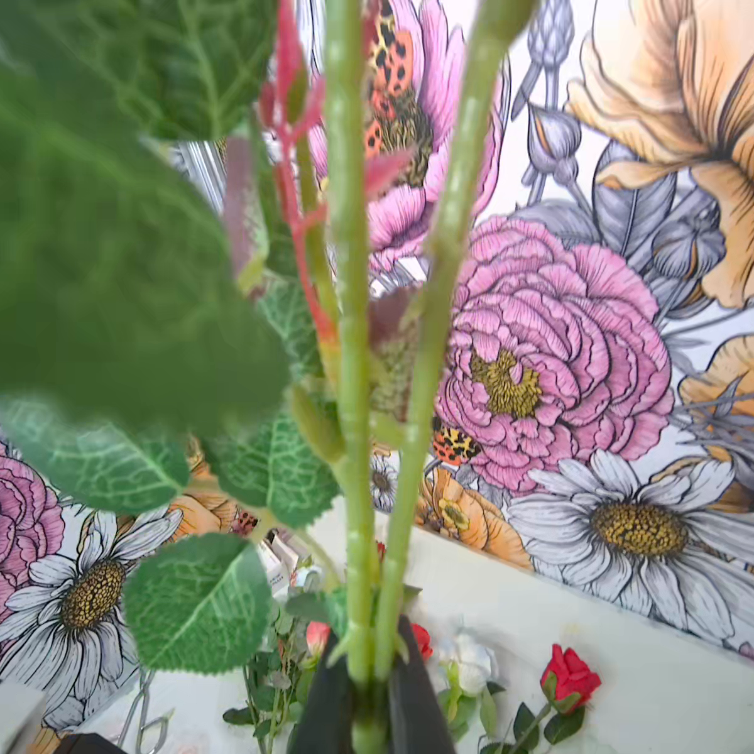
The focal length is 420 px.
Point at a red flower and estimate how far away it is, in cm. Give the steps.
Position in the image: (568, 682)
Endpoints: (546, 697), (582, 661)
Size in the image = sqrt((582 - 546)**2 + (697 - 661)**2) = 51 px
Actual size ~ 5.6 cm
Depth = focal length * actual size / size in the image = 420 * 5.6 / 51 = 46.1 cm
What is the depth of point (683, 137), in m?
0.343
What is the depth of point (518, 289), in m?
0.481
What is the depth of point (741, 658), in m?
0.490
